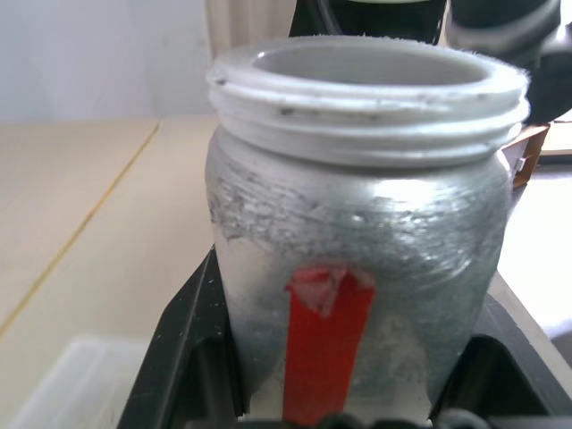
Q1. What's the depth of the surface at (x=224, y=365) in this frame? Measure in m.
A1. About 0.061 m.

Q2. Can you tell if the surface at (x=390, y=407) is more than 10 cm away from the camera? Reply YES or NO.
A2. NO.

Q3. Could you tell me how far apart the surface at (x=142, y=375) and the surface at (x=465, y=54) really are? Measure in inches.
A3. About 3.0 in.

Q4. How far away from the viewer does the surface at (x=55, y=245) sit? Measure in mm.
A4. About 320 mm.

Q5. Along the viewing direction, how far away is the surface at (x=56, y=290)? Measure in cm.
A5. About 27.5 cm.

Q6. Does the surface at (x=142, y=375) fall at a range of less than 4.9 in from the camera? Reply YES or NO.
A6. YES.

